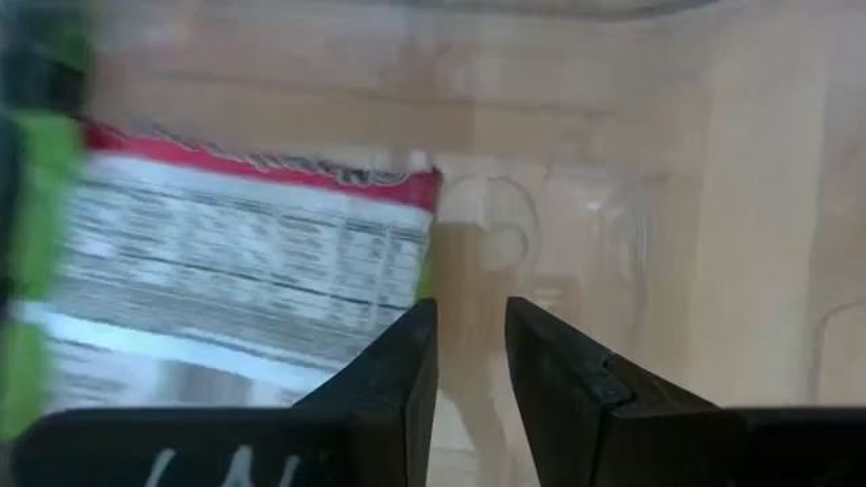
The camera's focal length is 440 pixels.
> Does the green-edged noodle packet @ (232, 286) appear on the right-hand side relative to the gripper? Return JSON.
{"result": false}
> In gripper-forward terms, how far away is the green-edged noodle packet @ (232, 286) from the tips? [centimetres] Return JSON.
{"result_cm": 3}
